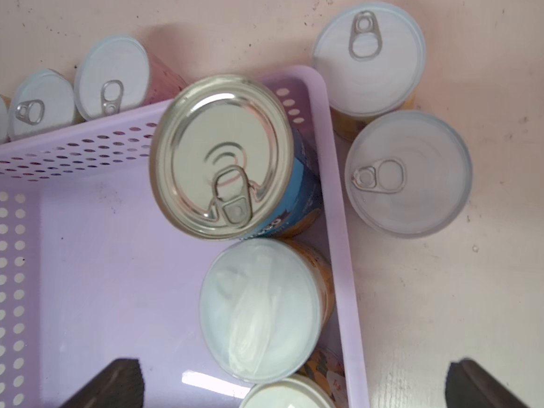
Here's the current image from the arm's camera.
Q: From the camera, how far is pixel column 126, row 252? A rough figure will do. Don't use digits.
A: Thirty-two centimetres
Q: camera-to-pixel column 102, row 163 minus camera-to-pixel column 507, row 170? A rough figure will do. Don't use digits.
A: Ten centimetres
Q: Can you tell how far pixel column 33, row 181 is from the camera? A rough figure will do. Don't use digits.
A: Thirty-five centimetres
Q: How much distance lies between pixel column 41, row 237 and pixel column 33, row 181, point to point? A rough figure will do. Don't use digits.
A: Six centimetres
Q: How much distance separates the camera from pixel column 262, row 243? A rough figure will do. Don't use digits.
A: Nineteen centimetres
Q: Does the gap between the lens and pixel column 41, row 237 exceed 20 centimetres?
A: Yes
